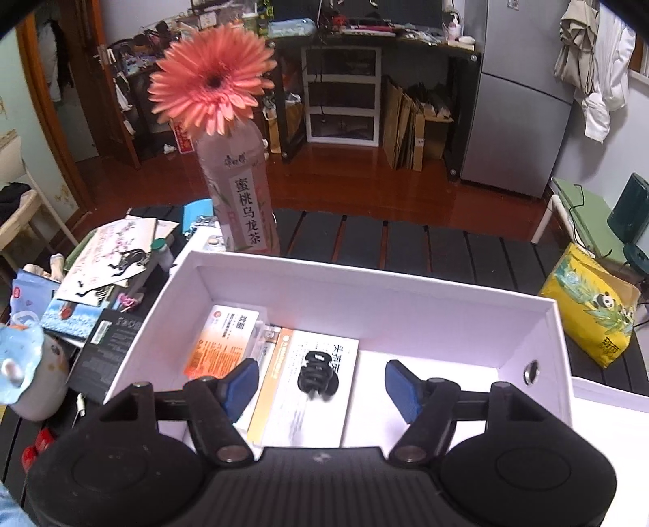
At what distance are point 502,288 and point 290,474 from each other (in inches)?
14.64

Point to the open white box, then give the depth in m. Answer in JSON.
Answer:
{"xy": [365, 283], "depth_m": 0.209}

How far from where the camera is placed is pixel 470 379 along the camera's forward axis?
0.257 metres

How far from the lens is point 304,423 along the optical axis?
0.737 ft

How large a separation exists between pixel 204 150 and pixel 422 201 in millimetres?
1274

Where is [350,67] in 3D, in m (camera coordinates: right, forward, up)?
(0.159, 1.344, 1.285)

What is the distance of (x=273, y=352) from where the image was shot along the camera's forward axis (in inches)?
10.47

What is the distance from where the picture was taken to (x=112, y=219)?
1396mm

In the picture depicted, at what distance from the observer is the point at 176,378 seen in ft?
0.719

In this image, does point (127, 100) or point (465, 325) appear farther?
point (127, 100)

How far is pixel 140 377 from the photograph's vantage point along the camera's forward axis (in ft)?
0.577

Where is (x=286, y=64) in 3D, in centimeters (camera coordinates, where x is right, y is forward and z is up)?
(-20.5, 134.7, 131.4)

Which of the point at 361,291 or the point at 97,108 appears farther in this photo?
the point at 97,108

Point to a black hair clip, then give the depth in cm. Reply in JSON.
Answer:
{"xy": [317, 377], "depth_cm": 22.5}

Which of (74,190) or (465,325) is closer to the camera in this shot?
(465,325)

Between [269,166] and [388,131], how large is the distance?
701 millimetres

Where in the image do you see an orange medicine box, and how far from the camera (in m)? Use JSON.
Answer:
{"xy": [221, 345], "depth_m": 0.237}

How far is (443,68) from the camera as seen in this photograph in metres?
1.327

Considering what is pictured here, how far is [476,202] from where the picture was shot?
1.315 metres

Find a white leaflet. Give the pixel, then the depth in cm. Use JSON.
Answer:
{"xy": [308, 401], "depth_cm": 23.7}

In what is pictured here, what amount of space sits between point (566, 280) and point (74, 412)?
583 millimetres
